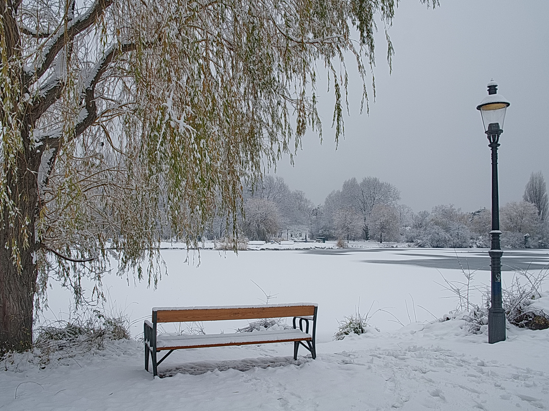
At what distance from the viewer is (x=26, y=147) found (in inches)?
161

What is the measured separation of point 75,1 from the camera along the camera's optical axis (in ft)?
12.4

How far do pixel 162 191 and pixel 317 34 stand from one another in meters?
2.25

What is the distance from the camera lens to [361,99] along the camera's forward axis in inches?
161

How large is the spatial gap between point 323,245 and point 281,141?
40.5 metres

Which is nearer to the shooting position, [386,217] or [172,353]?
[172,353]

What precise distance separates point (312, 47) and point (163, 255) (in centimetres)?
2322

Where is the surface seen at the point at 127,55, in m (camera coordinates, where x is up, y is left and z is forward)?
(1.63, 1.59, 4.50)

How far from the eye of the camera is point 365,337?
6.70 m

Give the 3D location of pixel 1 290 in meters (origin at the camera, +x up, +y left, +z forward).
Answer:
(-0.88, 2.81, 4.23)

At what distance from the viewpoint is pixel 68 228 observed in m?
4.61

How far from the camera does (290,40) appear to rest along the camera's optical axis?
381 centimetres

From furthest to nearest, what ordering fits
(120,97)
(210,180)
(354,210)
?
(354,210)
(120,97)
(210,180)

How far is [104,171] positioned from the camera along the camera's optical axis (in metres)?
4.89

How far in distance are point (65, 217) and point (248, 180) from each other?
1.96 meters

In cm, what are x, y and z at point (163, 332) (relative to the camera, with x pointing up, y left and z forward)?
(-219, 192, 719)

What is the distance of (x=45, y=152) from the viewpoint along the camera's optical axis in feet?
14.5

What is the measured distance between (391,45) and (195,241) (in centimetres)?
289

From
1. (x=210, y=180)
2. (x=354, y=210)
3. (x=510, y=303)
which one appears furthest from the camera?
(x=354, y=210)

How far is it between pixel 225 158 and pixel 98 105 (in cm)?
264

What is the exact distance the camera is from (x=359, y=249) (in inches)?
1550

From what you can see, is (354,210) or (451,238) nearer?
(451,238)
